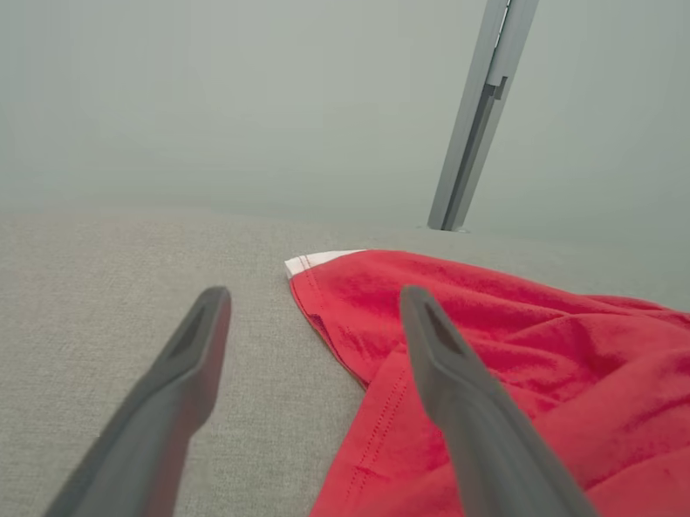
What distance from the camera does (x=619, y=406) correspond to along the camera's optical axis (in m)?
0.20

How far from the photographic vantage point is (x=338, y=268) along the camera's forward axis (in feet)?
1.02

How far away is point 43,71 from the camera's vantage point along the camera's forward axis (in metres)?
0.58

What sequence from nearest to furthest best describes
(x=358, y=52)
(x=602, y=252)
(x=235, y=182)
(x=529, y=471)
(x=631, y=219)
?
(x=529, y=471)
(x=602, y=252)
(x=358, y=52)
(x=235, y=182)
(x=631, y=219)

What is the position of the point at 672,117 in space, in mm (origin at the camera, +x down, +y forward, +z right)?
(-228, 701, 528)

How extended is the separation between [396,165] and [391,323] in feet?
1.53

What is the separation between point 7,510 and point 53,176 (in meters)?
0.65

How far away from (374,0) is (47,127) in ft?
1.73

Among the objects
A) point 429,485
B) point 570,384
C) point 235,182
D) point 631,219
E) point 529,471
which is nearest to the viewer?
point 529,471

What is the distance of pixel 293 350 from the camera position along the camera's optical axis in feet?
0.88

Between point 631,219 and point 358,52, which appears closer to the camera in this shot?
point 358,52

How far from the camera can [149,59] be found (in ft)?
1.93

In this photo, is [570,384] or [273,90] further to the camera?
[273,90]

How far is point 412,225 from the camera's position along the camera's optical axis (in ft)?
2.51

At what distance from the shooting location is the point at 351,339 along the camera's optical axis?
26.9cm

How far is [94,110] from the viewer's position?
0.62 m

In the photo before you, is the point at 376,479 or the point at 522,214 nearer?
the point at 376,479

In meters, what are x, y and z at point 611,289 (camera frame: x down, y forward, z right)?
(0.028, 0.394, 0.236)

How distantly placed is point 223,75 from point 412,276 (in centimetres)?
46.9

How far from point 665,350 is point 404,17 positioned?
53.2cm

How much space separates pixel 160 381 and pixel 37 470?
0.564 feet

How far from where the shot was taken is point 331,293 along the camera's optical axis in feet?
1.00

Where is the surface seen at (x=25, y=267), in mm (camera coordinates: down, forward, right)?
(7, 315, -245)
